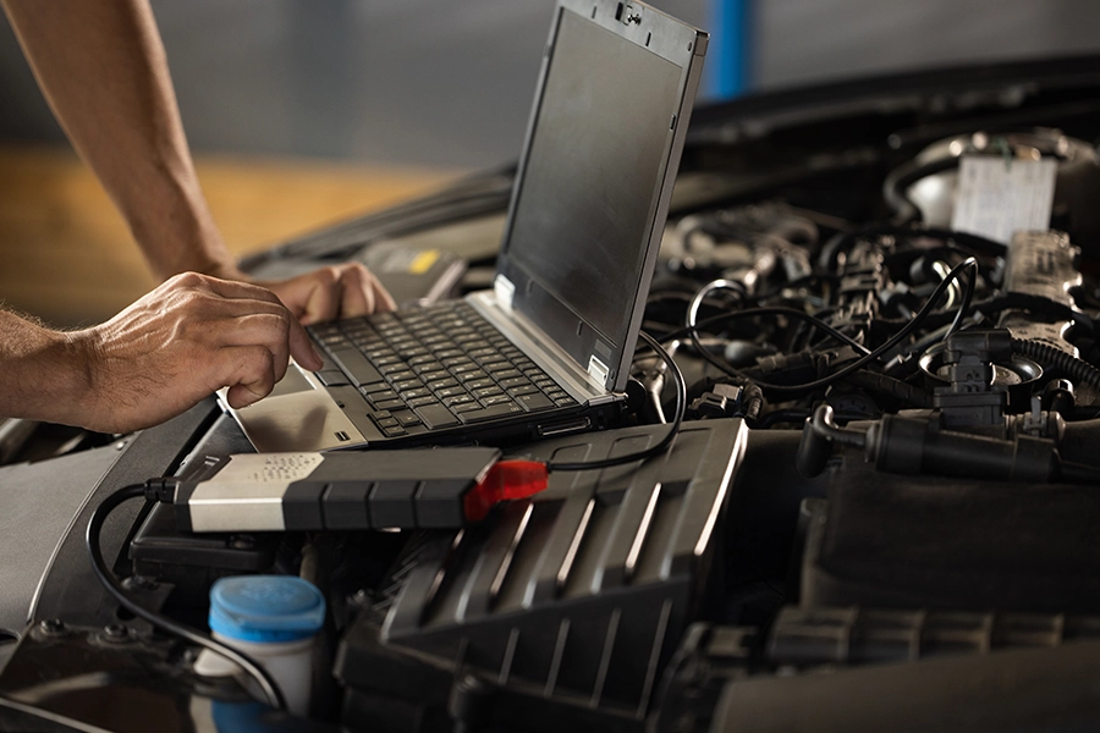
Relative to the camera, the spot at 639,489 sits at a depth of 105 centimeters.
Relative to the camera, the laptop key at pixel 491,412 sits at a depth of 123 centimeters.
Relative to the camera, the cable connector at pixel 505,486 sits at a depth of 107 centimeters.
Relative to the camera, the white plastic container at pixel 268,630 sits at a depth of 99 centimeters.
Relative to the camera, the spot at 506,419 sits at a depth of 121 centimeters.
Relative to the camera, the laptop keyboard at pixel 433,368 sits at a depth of 134 centimeters.
